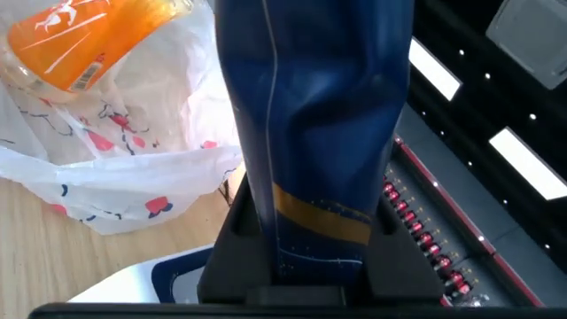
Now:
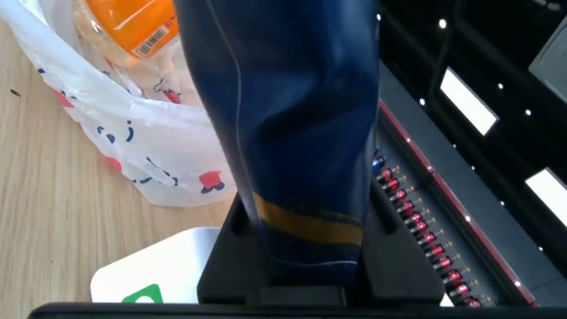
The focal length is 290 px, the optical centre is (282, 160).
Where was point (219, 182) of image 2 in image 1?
[166, 204]
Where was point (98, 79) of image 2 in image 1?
[20, 160]
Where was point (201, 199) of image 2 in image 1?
[152, 221]
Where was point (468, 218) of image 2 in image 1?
[435, 184]
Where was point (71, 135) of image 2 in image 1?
[11, 190]
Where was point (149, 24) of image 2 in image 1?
[81, 62]
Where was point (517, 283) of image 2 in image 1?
[481, 238]
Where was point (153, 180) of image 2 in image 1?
[98, 217]
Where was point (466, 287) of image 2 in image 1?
[437, 247]
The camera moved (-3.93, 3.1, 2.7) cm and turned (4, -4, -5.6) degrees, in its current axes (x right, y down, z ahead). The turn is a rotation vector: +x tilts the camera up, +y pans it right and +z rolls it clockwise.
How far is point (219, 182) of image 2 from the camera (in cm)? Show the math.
Match in image 1: (166, 204)
Lens distortion: small
Without the rotation = (166, 204) rotated by (-4, 4, 5.6) degrees = (183, 213)
Shift in x = 183 − 219 = -36 px
Pixels from centre = 183 − 282 = -99 px
Depth = (focal length × move right − pixels from centre × move ahead) ÷ shift = (290 × (-3.93) − (-99) × 2.7) ÷ (-36) = (-1139.7 − (-267.3)) ÷ (-36) = -872.4 ÷ (-36) = 24.2 cm
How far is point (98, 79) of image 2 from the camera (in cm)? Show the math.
Match in image 1: (20, 160)
Lens distortion: small
Without the rotation = (20, 160) rotated by (-4, 4, 5.6) degrees = (55, 156)
Shift in y = 156 − 79 = 77 px
Pixels from centre = 156 − 160 = -4 px
Depth = (focal length × move down − pixels from centre × move ahead) ÷ shift = (290 × 3.1 − (-4) × 2.7) ÷ 77 = (899 − (-10.8)) ÷ 77 = 909.8 ÷ 77 = 11.8 cm
